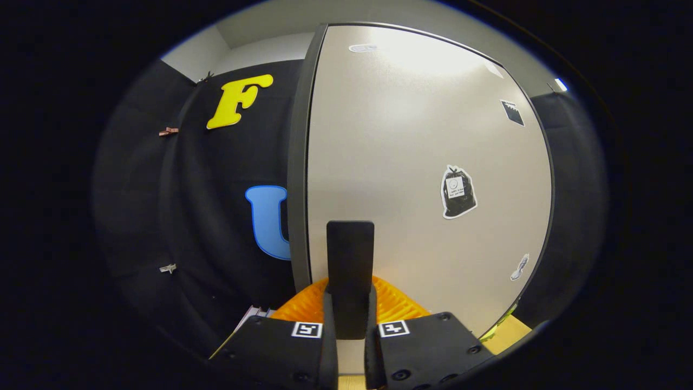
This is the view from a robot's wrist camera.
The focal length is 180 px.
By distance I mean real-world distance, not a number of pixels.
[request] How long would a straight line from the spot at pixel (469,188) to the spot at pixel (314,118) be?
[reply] 6.2 in
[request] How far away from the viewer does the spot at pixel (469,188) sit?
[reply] 5.5 in
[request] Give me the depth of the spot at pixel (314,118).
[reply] 5.2 in
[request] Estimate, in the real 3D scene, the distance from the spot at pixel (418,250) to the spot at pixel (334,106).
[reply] 6.3 in
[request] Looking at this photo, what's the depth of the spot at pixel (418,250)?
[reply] 5.6 in
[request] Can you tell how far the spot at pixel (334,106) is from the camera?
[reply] 5.2 in
